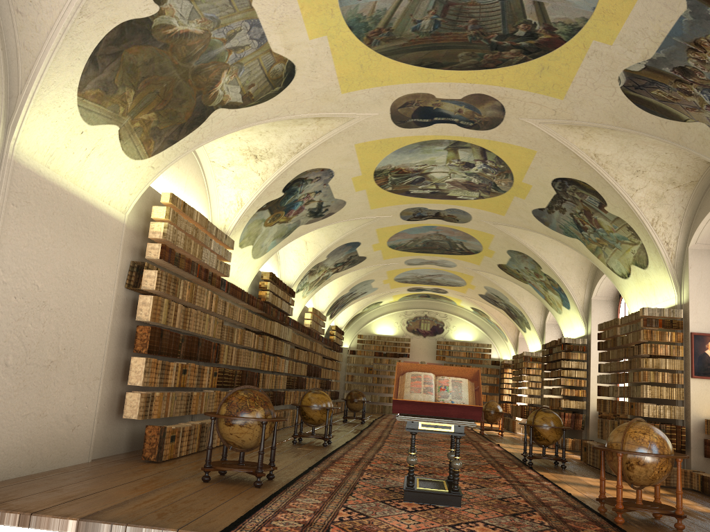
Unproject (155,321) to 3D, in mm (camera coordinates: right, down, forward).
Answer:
(-3546, 774, 10936)

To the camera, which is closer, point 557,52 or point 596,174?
point 557,52

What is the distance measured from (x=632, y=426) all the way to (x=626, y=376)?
644 centimetres

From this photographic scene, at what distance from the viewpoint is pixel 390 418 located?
106ft

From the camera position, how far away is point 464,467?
13.1 m

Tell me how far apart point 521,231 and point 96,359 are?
573 inches

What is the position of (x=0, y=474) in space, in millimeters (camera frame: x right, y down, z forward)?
(-4545, 2521, 7878)

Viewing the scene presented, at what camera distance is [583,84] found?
10877 millimetres

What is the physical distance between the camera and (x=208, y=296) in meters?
13.6

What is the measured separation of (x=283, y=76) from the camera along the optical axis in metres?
10.9

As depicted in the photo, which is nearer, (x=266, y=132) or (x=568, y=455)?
(x=266, y=132)

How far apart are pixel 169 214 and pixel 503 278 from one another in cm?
1869

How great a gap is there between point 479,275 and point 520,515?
21111 millimetres

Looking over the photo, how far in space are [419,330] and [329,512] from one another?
32.7m

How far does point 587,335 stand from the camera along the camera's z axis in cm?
2182

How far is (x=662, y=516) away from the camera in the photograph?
9.32 meters

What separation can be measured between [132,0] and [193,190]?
6463mm

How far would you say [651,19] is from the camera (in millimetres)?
8689

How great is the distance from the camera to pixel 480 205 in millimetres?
19056

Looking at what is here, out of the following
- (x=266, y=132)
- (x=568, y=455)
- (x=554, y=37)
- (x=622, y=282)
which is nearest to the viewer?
(x=554, y=37)

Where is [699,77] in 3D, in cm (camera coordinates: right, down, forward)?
(517, -301, 923)

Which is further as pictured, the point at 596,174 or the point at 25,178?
the point at 596,174

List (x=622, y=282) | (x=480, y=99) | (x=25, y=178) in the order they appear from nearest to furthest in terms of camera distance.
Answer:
(x=25, y=178)
(x=480, y=99)
(x=622, y=282)
